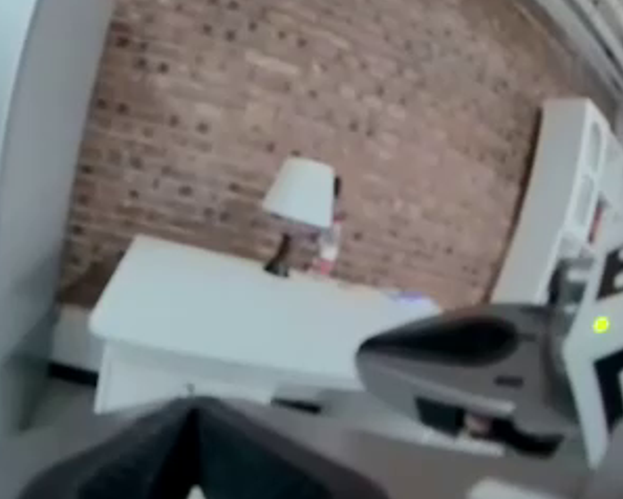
Question: If you measured from the camera, would the surface at (435, 103) or the surface at (206, 307) be closer?
Answer: surface at (206, 307)

Question: Where in the image do you see a desk, and how far from the camera (in cm)?
Answer: (219, 302), 62.9cm

